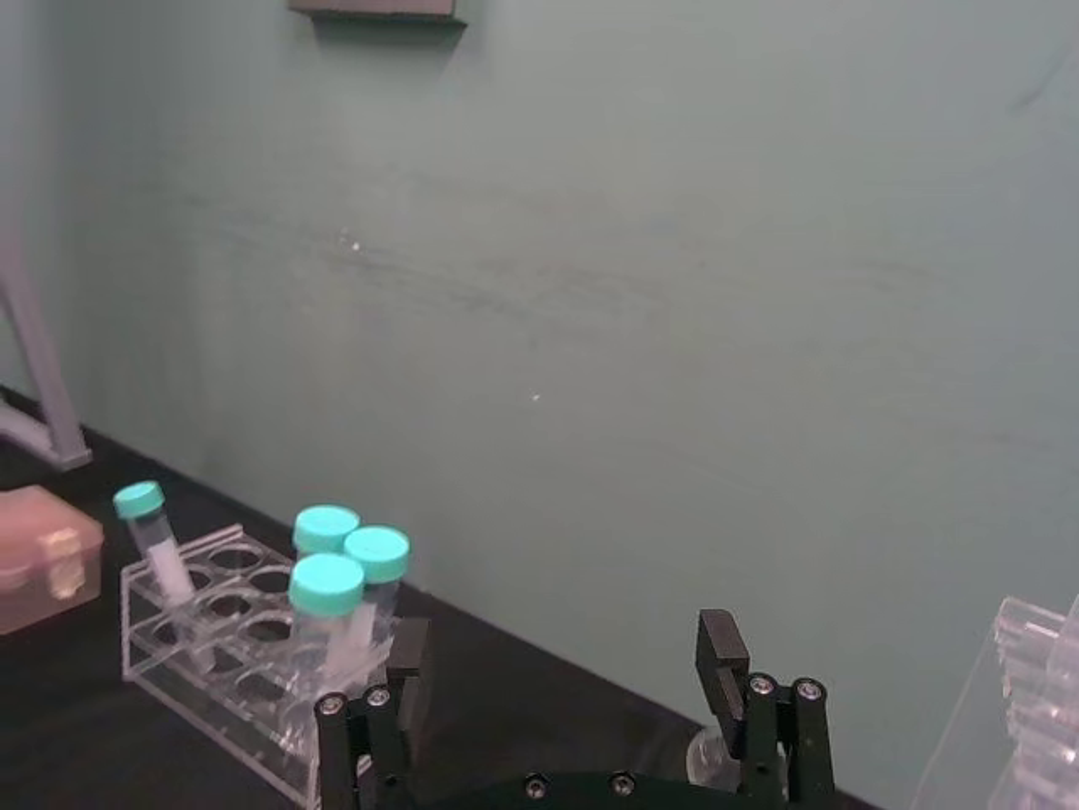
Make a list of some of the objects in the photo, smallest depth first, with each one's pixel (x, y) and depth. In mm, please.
tube with teal cap: [324, 589]; 305 mm
tube with teal cap: [383, 552]; 342 mm
tube with teal cap: [140, 505]; 348 mm
tube with teal cap: [319, 529]; 352 mm
pink plastic box: [49, 549]; 411 mm
grey metal stand: [58, 439]; 590 mm

